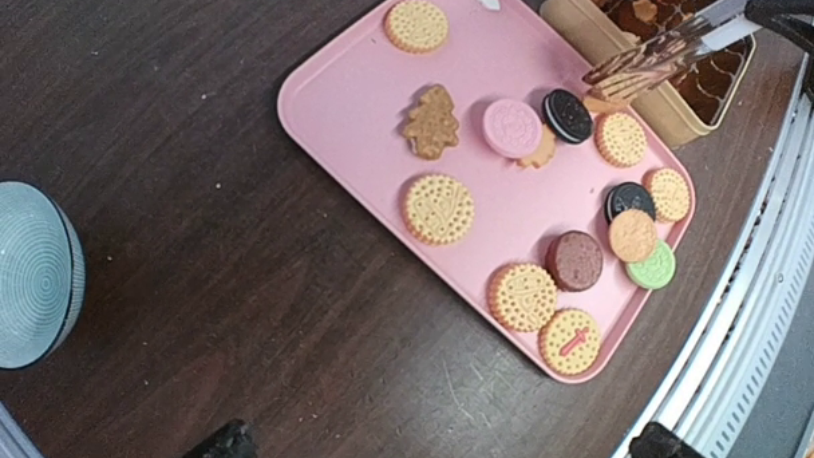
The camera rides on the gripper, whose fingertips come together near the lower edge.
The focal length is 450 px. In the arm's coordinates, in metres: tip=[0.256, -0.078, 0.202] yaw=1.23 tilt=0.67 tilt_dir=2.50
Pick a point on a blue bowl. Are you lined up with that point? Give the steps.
Blue bowl: pixel (55, 264)
Going straight down, the gripper lands at: (375, 365)
Gap right in the image ≈ -0.192 m
Gap up in the image ≈ 0.047 m
Image right, in the arm's axes = (cos(yaw), sin(yaw)) = (cos(1.23), sin(1.23)) = (0.334, 0.942)
Image up, in the arm's axes = (-sin(yaw), cos(yaw)) = (-0.942, 0.334)
Move = gap right × image right + gap up × image up = -0.192 × (0.334, 0.942) + 0.047 × (-0.942, 0.334) = (-0.108, -0.165) m
New position = tip + move = (0.256, -0.078) + (-0.108, -0.165) = (0.148, -0.243) m
Length of the move = √((-0.108)² + (-0.165)²) = 0.197 m
Lined up (within 0.02 m)? 0.197 ≥ 0.02, so no
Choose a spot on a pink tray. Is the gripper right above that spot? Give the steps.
Pink tray: pixel (343, 103)
Going straight down, the gripper lands at: (375, 365)
Gap right in the image ≈ -0.030 m
Gap up in the image ≈ 0.176 m
Image right, in the arm's axes = (cos(yaw), sin(yaw)) = (cos(1.23), sin(1.23)) = (0.334, 0.942)
Image up, in the arm's axes = (-sin(yaw), cos(yaw)) = (-0.942, 0.334)
Move = gap right × image right + gap up × image up = -0.030 × (0.334, 0.942) + 0.176 × (-0.942, 0.334) = (-0.176, 0.031) m
New position = tip + move = (0.256, -0.078) + (-0.176, 0.031) = (0.080, -0.047) m
Length of the move = √((-0.176)² + 0.031²) = 0.179 m
Lined up (within 0.02 m)? 0.179 ≥ 0.02, so no
